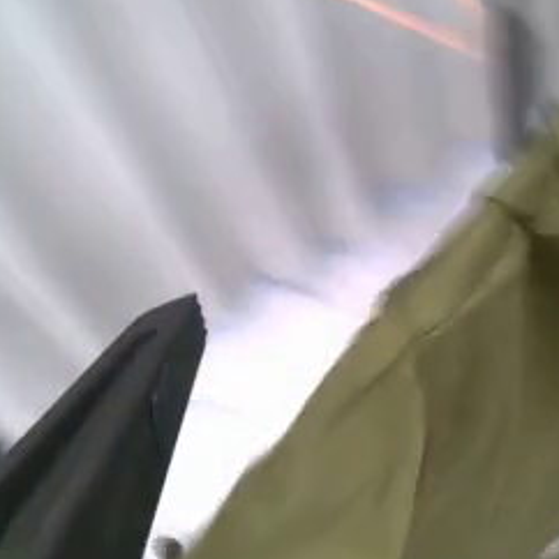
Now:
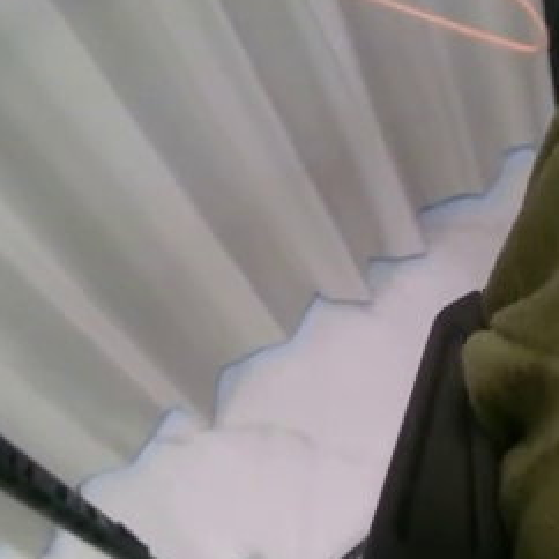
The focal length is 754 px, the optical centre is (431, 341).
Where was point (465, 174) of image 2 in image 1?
[413, 166]
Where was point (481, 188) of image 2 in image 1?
[427, 179]
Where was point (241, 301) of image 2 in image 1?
[181, 275]
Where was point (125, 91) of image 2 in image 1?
[75, 52]
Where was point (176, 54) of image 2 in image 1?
[130, 20]
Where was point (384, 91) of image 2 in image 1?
[338, 77]
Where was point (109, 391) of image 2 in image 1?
[39, 356]
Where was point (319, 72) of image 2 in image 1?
[274, 53]
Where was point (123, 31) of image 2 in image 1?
out of view
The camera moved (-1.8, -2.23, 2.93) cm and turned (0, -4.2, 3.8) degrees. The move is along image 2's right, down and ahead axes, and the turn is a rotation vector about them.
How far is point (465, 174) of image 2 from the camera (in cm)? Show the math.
Match in image 1: (413, 166)
Lens distortion: small
With the camera's turn undone = (413, 166) rotated by (0, 4.2, -3.8) degrees = (457, 166)
Shift in x = 457 - 465 = -8 px, too small to triangulate
Estimated depth ≈ 170.2 cm
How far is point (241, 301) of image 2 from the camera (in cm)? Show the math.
Match in image 1: (181, 275)
Lens distortion: small
With the camera's turn undone = (181, 275) rotated by (0, 4.2, -3.8) degrees = (237, 291)
Shift in y = 291 - 301 = -10 px
Pixels from centre = 291 - 341 = -50 px
Depth = (focal length * move down - pixels from centre * move ahead) / shift = (754 * (-2.23) - (-50) * 2.93) / (-10) = (-1681.42 - (-146.5)) / (-10) = -1534.92 / (-10) = 153.5 cm
